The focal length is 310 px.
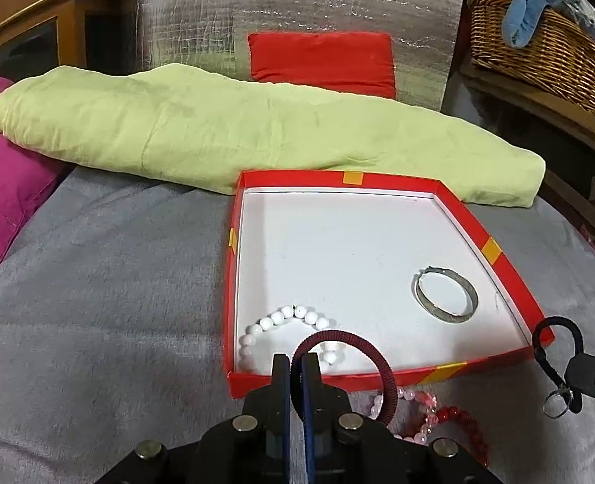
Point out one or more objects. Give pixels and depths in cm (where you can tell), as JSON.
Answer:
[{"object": "white bead bracelet", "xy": [284, 325]}, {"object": "pink bead bracelet", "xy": [410, 398]}, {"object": "silver cuff", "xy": [446, 294], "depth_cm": 25.2}, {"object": "red bead bracelet", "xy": [465, 428]}, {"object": "dark red bangle", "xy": [348, 340]}, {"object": "red box", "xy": [498, 252], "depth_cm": 27.6}]

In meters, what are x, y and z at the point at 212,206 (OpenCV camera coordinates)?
(-0.099, -0.043, 0.350)

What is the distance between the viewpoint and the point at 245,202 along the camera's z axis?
350mm

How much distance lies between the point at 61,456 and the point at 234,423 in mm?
160

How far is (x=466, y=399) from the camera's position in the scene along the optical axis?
173 millimetres

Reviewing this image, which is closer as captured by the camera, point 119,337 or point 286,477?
point 286,477

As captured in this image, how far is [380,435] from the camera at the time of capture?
0.067m

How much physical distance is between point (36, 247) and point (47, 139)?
0.139 meters

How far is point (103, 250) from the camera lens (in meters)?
0.272

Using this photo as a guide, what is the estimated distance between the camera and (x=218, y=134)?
1.118ft

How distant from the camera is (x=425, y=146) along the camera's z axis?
0.423 metres

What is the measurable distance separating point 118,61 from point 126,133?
0.705 m

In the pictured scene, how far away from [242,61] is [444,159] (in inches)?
26.88

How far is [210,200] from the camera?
0.360 m

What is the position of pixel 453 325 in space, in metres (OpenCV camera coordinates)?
(0.130, 0.065, 0.224)

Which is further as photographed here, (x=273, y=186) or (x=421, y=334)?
(x=273, y=186)

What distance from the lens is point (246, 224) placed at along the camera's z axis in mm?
315
